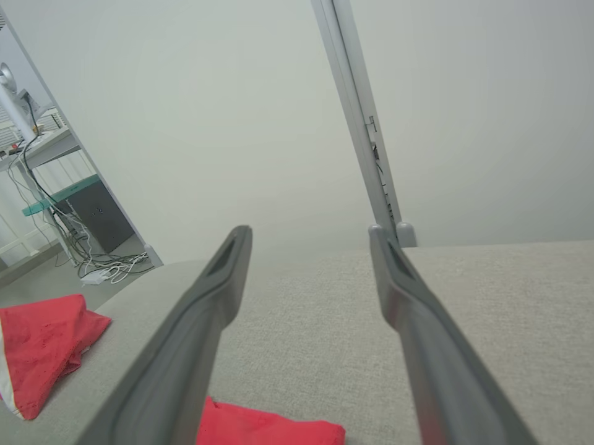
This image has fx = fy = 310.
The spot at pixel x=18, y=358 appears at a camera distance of 0.412 m.
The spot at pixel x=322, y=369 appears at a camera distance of 0.283 m.
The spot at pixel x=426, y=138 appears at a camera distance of 0.591 m.
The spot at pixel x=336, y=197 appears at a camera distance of 0.762 m.
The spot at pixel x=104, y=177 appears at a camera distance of 1.172 m.
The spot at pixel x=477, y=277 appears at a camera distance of 0.324 m.
